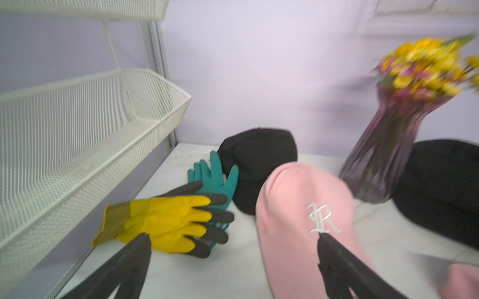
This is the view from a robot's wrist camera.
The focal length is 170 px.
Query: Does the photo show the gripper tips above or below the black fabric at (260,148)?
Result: below
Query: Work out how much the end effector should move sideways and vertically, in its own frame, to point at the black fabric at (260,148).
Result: right by 0.055 meters, down by 0.087 meters
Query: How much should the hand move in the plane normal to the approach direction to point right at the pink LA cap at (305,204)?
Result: right by 0.110 meters, down by 0.109 meters
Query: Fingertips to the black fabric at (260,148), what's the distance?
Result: 0.295 meters
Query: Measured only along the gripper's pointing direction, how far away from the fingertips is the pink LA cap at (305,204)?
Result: 0.137 meters
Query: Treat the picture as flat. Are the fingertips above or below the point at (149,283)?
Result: above
